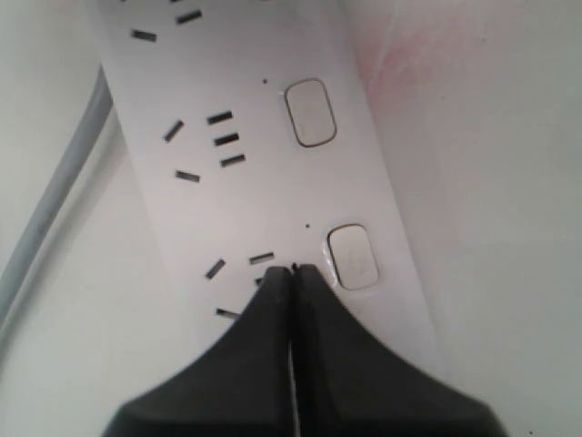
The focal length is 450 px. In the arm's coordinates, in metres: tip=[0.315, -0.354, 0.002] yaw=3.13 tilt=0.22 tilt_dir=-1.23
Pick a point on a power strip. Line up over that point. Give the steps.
Power strip: pixel (245, 72)
Going straight down, the gripper lands at: (300, 283)
Offset right in the picture: about -0.014 m
Offset up in the picture: about 0.064 m
Picture right, in the arm's axes = (cos(yaw), sin(yaw)) = (cos(3.13), sin(3.13)) = (-1.000, 0.012)
Picture up, in the arm's axes = (-sin(yaw), cos(yaw)) = (-0.012, -1.000)
Move = offset right * picture right + offset up * picture up = -0.014 * (-1.000, 0.012) + 0.064 * (-0.012, -1.000) = (0.013, -0.064) m
Target = tip + move = (0.315, -0.354) + (0.013, -0.064) = (0.328, -0.418) m
Distance to move = sqrt(0.013^2 + (-0.064)^2) = 0.065 m
Lined up already (within 0.02 m)? 0.065 >= 0.02, so no
